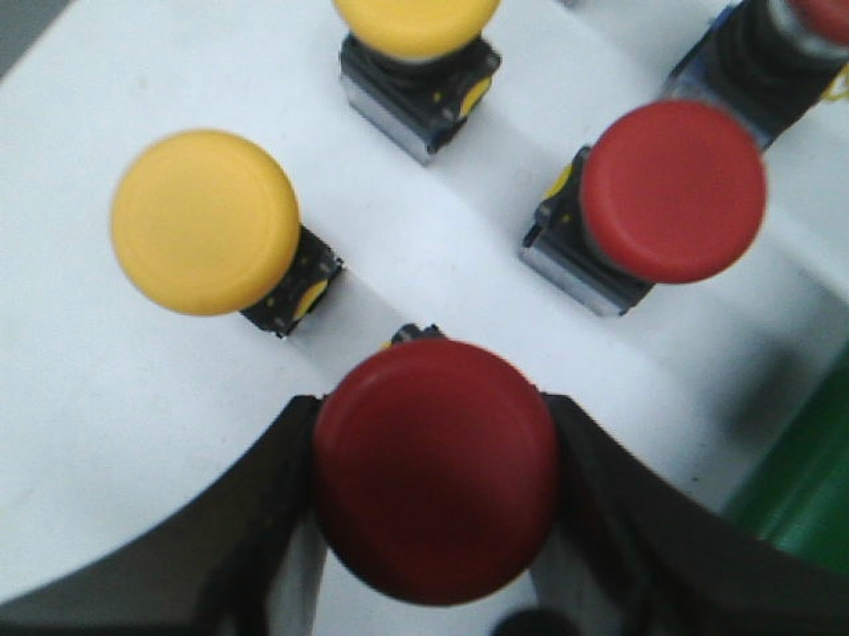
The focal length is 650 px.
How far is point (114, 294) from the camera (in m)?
0.206
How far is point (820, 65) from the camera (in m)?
0.157
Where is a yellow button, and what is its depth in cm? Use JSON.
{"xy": [204, 206], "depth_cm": 13.3}
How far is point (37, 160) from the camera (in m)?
0.211
